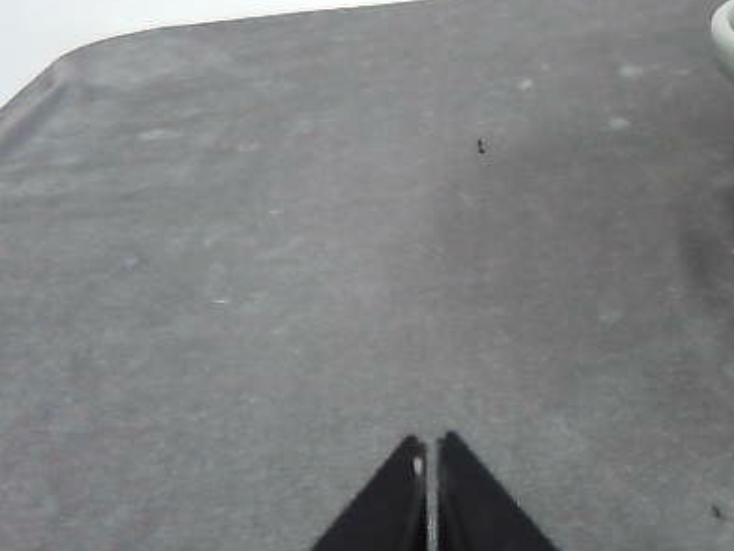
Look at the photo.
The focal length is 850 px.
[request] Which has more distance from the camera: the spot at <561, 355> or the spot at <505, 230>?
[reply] the spot at <505, 230>
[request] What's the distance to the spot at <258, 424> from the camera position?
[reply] 12.4 inches
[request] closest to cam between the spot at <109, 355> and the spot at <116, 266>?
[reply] the spot at <109, 355>
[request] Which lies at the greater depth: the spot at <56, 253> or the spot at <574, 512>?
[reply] the spot at <56, 253>
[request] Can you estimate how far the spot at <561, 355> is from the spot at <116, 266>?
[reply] 8.9 inches
